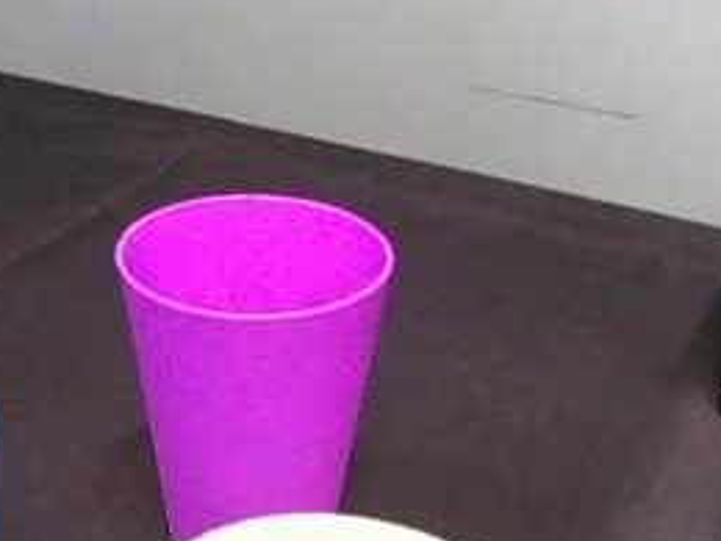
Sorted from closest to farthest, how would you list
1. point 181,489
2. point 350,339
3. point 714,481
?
point 350,339 → point 181,489 → point 714,481

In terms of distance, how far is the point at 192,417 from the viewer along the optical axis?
0.248 meters

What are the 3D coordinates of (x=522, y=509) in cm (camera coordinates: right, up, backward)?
(4.5, -6.7, -30.4)

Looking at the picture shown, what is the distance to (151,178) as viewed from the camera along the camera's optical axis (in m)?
0.499

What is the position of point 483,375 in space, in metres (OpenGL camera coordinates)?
(0.040, -0.035, -0.366)

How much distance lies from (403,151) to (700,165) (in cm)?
21.1

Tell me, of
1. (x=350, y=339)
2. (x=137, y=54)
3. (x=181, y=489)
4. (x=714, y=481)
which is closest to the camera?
(x=350, y=339)

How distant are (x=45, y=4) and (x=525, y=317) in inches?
26.43

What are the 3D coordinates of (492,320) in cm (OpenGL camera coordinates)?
(4.7, -1.9, -40.0)

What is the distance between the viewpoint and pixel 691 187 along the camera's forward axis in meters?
0.749

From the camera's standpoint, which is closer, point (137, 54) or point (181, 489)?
point (181, 489)

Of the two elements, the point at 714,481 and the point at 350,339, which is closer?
the point at 350,339

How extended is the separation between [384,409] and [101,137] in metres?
0.263

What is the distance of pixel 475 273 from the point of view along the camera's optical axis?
17.04 inches

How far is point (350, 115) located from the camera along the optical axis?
84.7 cm

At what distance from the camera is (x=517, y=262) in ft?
1.451

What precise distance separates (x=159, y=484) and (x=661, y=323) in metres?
0.197

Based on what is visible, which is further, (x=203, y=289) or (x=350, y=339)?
(x=203, y=289)

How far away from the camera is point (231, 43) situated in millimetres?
872

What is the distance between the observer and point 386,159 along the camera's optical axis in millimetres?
530

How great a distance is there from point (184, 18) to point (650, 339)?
1.926 feet

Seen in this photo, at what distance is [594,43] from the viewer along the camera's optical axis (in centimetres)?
74.4

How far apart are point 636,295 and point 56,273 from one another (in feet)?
0.718
